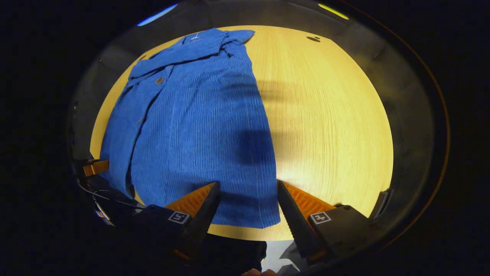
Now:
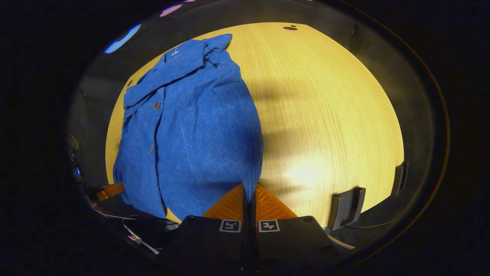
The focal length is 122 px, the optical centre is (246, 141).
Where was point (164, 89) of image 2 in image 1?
[172, 67]
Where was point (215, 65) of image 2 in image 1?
[229, 55]
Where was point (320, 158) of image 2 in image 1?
[310, 167]
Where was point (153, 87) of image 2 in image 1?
[162, 64]
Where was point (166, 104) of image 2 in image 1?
[169, 81]
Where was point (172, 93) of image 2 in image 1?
[178, 72]
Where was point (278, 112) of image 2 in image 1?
[279, 113]
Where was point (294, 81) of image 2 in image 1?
[302, 88]
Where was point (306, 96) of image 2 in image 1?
[311, 104]
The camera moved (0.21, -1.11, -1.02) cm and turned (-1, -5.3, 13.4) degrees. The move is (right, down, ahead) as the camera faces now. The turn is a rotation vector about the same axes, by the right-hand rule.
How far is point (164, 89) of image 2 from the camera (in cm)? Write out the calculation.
Same point in image 1: (172, 67)
Lens distortion: too large to triangulate
Estimated depth: about 20.4 cm
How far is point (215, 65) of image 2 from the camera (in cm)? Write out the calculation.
Same point in image 1: (229, 55)
Lens distortion: too large to triangulate
Estimated depth: about 19.8 cm
